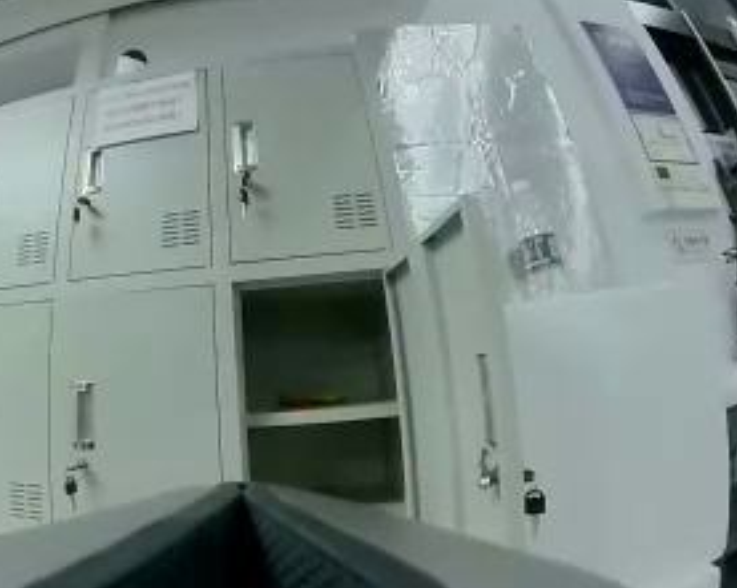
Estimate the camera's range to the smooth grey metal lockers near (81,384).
52.1 centimetres
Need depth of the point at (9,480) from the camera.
45.9 centimetres
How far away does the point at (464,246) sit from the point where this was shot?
44.0 centimetres
